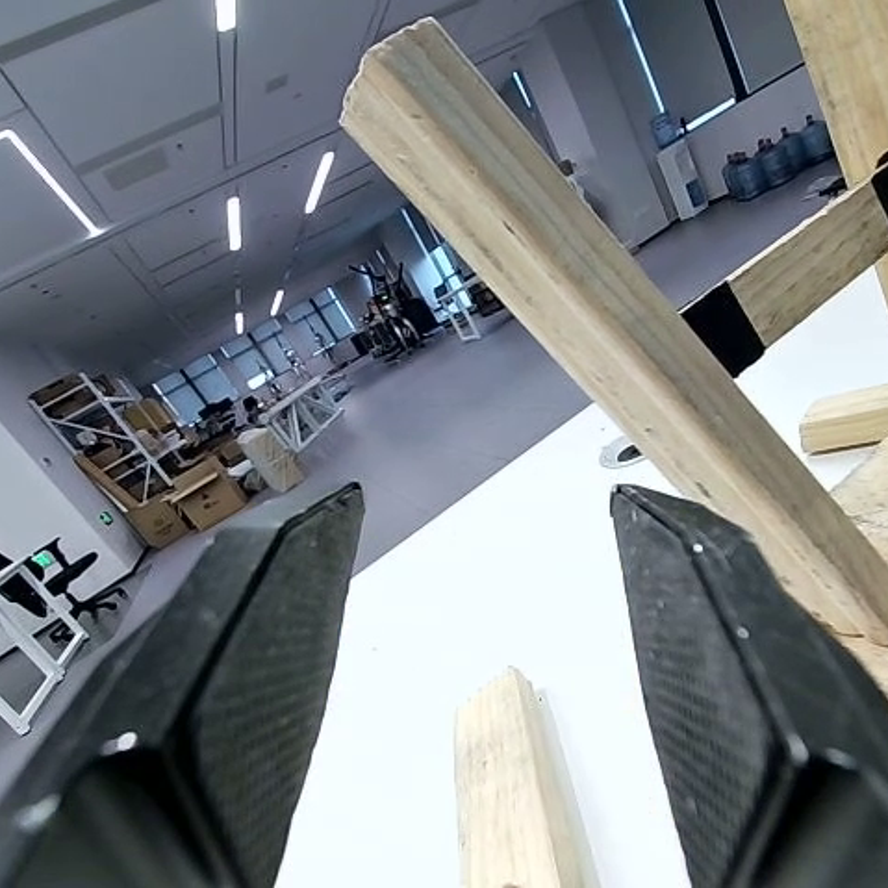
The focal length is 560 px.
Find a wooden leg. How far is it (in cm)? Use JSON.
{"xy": [432, 123], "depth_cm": 12.3}
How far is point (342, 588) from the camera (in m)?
0.09
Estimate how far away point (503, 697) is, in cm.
24.2
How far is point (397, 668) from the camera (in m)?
0.34
